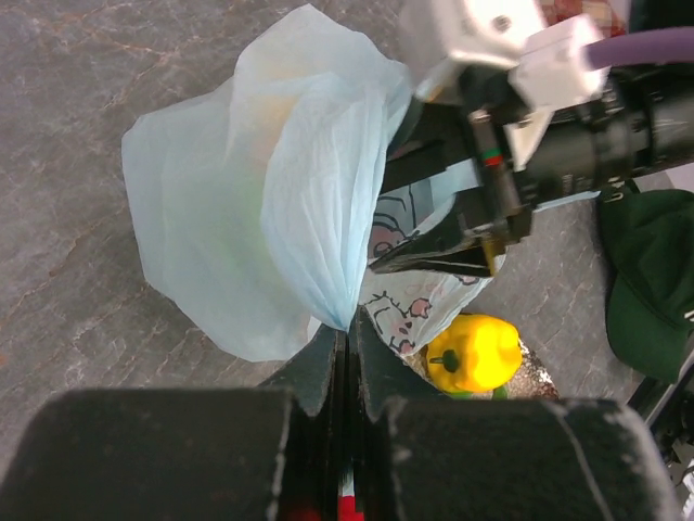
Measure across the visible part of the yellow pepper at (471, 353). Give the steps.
True size ≈ 8.7 cm
Opposite edges: (426, 355), (520, 351)
Size in pixels = √((520 - 426)² + (355 - 351)²) = 94 px
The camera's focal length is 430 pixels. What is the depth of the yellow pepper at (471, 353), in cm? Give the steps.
Depth = focal length × true size / size in pixels = 430 × 8.7 / 94 = 39.8 cm
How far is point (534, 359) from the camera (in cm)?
47.1
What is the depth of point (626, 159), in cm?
19.5
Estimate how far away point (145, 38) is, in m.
0.382
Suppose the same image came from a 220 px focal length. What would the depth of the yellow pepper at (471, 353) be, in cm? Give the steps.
Depth = focal length × true size / size in pixels = 220 × 8.7 / 94 = 20.4 cm
